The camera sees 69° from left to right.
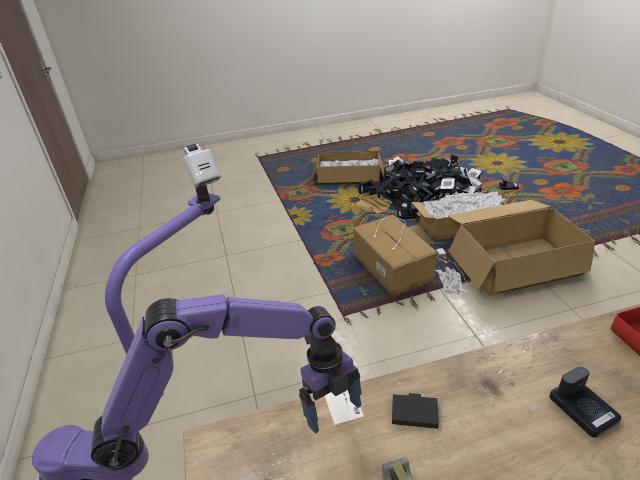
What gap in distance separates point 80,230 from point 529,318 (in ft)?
10.55

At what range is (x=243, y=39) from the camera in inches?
172.83

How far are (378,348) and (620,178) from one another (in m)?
2.69

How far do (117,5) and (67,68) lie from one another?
0.71m

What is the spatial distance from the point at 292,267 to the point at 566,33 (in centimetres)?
410.6

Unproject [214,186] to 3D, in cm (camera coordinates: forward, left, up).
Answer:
(407.2, 91.8, 46.5)

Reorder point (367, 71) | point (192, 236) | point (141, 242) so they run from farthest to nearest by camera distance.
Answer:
1. point (367, 71)
2. point (192, 236)
3. point (141, 242)

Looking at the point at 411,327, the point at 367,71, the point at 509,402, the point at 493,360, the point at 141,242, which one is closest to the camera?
the point at 141,242

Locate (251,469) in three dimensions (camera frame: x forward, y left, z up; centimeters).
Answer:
(106.5, 15.6, -52.2)

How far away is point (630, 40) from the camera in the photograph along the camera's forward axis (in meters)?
4.26

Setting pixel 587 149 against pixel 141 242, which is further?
pixel 587 149

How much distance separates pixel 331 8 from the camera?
4456mm

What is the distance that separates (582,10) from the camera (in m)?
4.70

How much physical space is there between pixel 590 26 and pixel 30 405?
5559 millimetres

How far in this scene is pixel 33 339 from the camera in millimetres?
2507

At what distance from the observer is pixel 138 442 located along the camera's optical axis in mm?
875

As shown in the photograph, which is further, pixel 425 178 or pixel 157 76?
pixel 157 76

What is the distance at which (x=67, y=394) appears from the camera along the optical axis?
234.9cm

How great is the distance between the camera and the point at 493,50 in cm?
515.7

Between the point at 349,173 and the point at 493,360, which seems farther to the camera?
the point at 349,173

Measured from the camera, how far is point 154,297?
2916 mm

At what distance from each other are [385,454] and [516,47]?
5314mm

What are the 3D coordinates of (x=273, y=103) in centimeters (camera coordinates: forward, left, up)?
(480.0, 47.7, 140.0)
